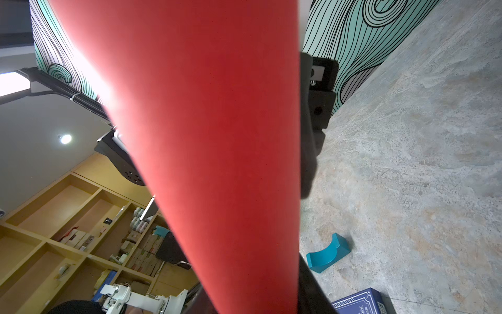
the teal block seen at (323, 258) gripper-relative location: 4.7 inches to the right, then 8.2 inches down, then 5.7 inches forward
